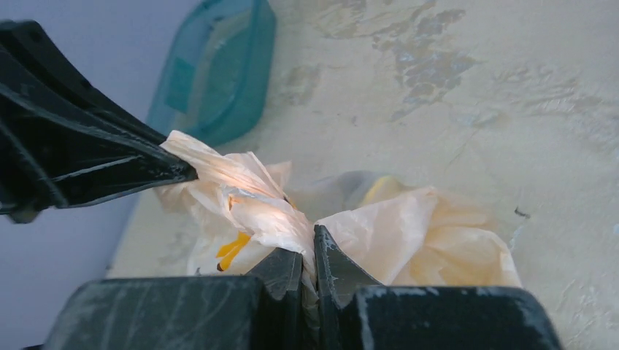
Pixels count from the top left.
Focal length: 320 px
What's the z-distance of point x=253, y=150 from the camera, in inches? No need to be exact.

21 in

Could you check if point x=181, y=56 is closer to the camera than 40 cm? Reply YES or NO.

NO

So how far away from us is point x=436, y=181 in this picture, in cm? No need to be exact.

34 cm

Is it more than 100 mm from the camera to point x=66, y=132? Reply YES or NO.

YES

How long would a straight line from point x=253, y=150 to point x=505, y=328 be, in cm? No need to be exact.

51 cm

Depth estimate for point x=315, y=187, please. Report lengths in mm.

422 mm

